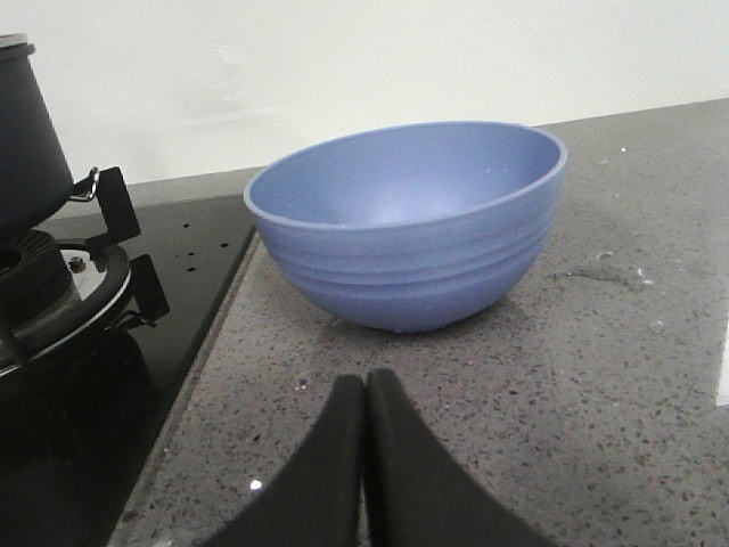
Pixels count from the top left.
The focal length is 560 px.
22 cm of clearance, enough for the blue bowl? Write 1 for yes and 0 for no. 1
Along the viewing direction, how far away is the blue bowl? 20.3 cm
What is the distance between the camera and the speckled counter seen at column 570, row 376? 22.5 cm
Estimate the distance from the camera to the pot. 28.0 cm
